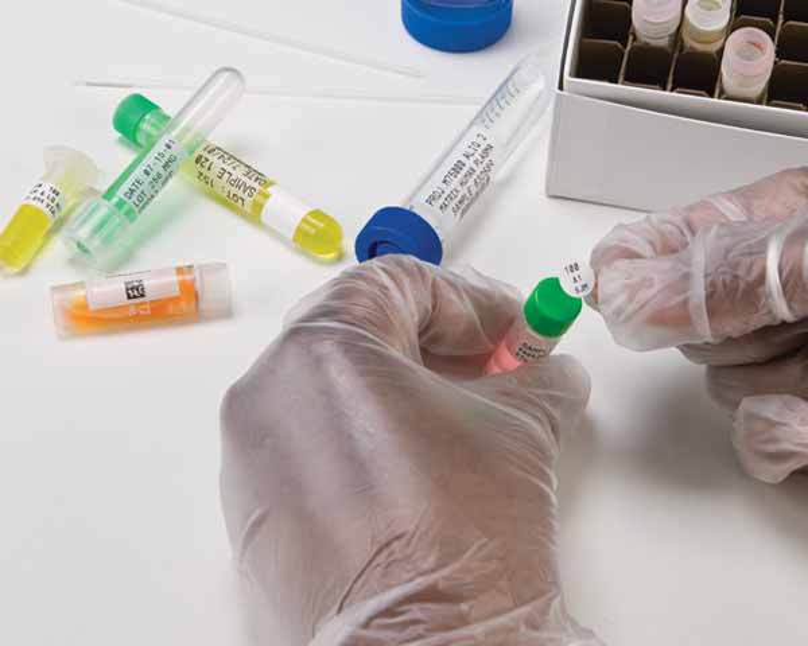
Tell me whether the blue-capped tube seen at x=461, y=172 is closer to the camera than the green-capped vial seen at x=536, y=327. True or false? false
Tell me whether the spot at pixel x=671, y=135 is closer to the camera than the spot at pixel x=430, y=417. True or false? false
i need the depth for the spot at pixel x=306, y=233 534 mm
